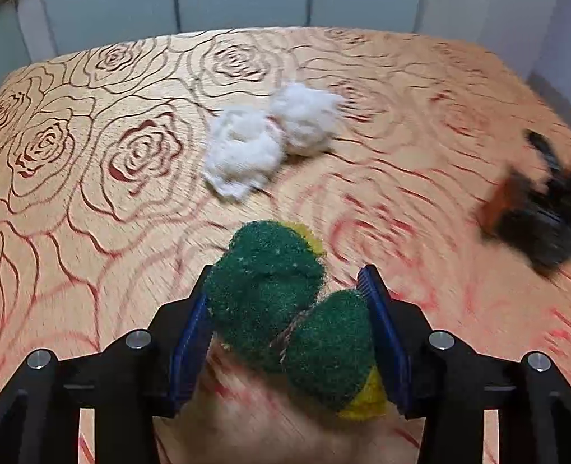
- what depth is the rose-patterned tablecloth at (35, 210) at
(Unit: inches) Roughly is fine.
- 7 inches
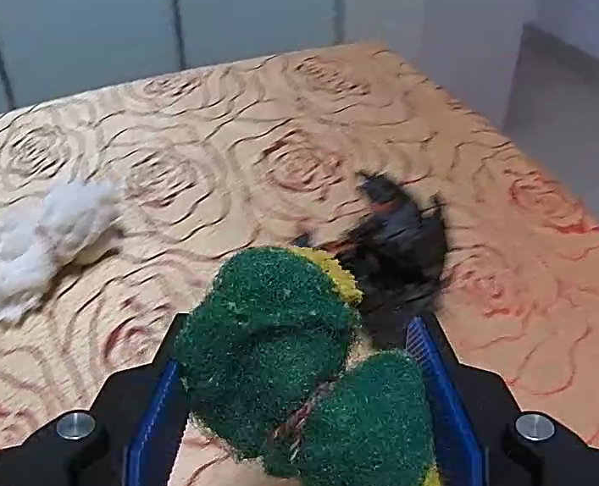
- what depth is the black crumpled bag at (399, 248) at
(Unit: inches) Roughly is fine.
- 8 inches
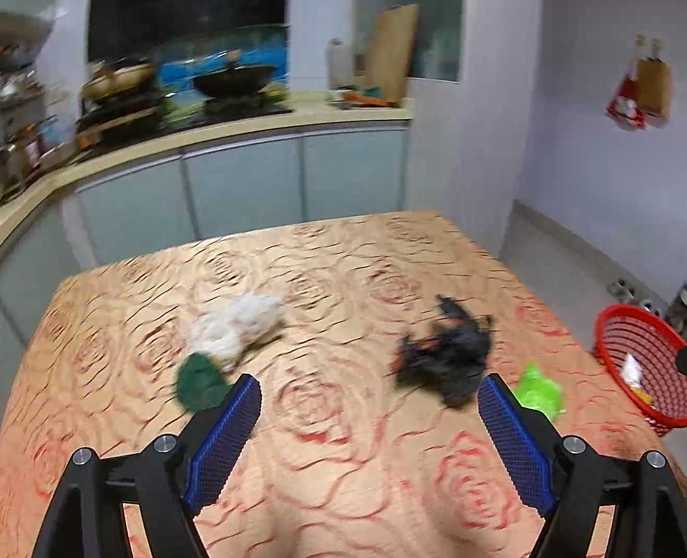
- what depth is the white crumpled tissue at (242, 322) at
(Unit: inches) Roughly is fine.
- 10 inches
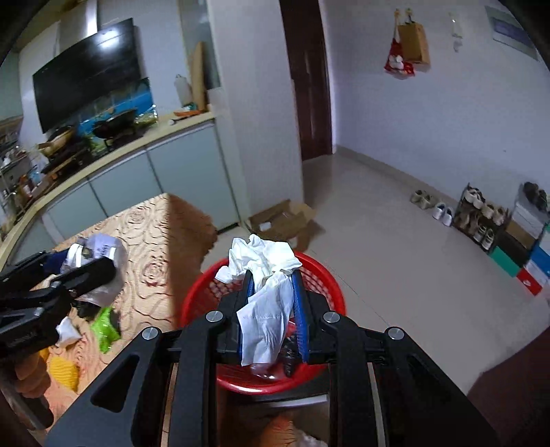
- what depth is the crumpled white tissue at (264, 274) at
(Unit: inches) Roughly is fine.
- 4 inches
